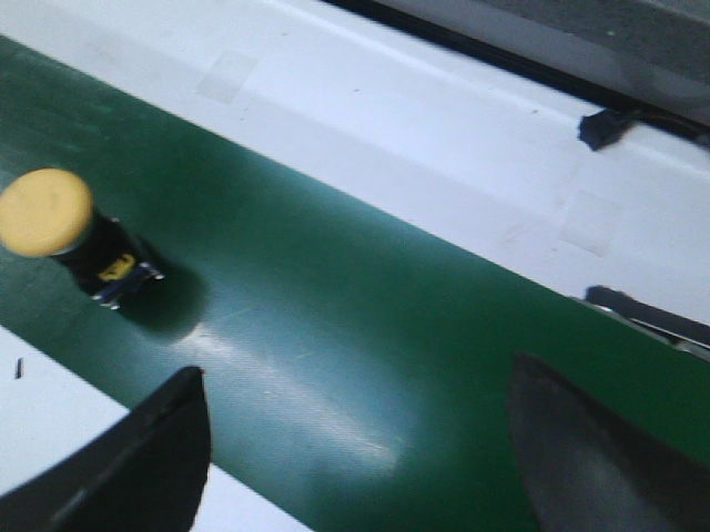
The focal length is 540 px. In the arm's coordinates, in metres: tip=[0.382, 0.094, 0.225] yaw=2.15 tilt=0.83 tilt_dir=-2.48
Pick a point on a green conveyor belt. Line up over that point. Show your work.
Green conveyor belt: at (351, 337)
Going straight down, the gripper lands at: (391, 464)
Gap right in the image ≈ -0.015 m
Gap up in the image ≈ 0.057 m
Image right, in the arm's axes = (cos(yaw), sin(yaw)) = (cos(2.15), sin(2.15)) = (-0.547, 0.837)
Image up, in the arm's axes = (-sin(yaw), cos(yaw)) = (-0.837, -0.547)
Move = gap right × image right + gap up × image up = -0.015 × (-0.547, 0.837) + 0.057 × (-0.837, -0.547) = (-0.040, -0.044) m
New position = tip + move = (0.382, 0.094) + (-0.040, -0.044) = (0.342, 0.050) m
Distance to move = √((-0.040)² + (-0.044)²) = 0.059 m
Already lined up (within 0.02 m)? 0.059 ≥ 0.02, so no
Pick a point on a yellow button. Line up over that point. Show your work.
Yellow button: at (48, 204)
Going straight down, the gripper lands at: (391, 464)
Gap right in the image ≈ -0.121 m
Gap up in the image ≈ 0.090 m
Image right, in the arm's axes = (cos(yaw), sin(yaw)) = (cos(2.15), sin(2.15)) = (-0.547, 0.837)
Image up, in the arm's axes = (-sin(yaw), cos(yaw)) = (-0.837, -0.547)
Move = gap right × image right + gap up × image up = -0.121 × (-0.547, 0.837) + 0.090 × (-0.837, -0.547) = (-0.009, -0.151) m
New position = tip + move = (0.382, 0.094) + (-0.009, -0.151) = (0.373, -0.057) m
Distance to move = √((-0.009)² + (-0.151)²) = 0.151 m
Already lined up (within 0.02 m)? 0.151 ≥ 0.02, so no
